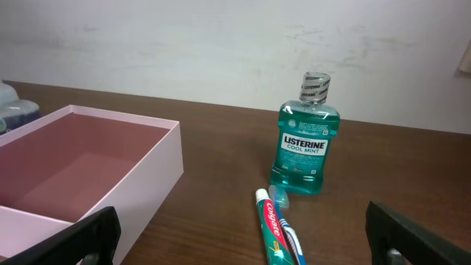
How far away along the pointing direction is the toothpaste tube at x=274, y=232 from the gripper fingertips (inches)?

5.0 inches

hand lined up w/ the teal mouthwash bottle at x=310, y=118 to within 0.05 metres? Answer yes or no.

no

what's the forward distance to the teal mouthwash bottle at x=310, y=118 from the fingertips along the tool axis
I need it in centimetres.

20.5 centimetres

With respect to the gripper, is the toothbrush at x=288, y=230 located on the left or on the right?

right

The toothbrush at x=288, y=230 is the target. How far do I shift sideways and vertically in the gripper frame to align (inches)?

2.5 inches right and 6.0 inches down

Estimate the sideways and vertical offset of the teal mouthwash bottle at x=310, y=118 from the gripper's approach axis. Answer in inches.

3.7 inches right and 1.5 inches down

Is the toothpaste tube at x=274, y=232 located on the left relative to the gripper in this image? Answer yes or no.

no

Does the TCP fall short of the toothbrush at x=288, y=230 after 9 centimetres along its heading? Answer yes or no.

yes

